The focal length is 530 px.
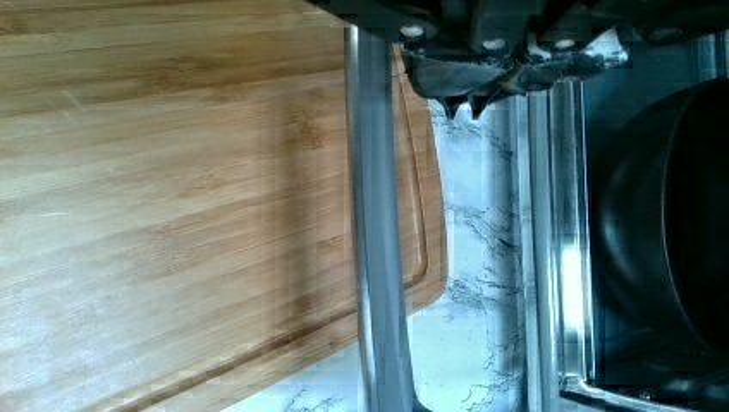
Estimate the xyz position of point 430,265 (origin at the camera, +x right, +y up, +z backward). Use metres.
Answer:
(0.032, -0.036, -0.292)

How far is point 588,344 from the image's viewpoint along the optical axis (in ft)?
1.042

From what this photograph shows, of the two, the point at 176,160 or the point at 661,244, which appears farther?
the point at 661,244

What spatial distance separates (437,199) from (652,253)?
11.6 cm

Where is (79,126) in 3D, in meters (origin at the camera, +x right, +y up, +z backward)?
(-0.112, 0.028, -0.203)

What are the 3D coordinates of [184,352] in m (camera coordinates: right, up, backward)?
(-0.077, -0.063, -0.220)

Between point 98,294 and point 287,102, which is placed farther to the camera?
point 287,102

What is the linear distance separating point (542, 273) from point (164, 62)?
24.0 cm

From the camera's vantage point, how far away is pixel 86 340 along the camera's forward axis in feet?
0.660

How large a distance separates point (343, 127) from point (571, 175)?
5.85 inches

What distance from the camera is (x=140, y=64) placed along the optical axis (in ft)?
0.708

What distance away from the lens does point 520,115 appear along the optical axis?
34.4cm

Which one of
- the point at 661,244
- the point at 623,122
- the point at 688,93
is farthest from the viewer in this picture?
the point at 623,122

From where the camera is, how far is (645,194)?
286 millimetres

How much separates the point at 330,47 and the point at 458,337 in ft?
0.603

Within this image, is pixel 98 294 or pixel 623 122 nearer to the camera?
pixel 98 294

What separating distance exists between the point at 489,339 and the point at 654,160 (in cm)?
14.2

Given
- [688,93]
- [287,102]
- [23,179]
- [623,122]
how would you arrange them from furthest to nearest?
[623,122], [688,93], [287,102], [23,179]

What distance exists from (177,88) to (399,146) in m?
0.116

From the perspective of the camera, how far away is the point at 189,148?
225 mm

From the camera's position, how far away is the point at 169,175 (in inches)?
8.65

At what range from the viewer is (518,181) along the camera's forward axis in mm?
344

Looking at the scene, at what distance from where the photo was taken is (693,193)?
35.0cm
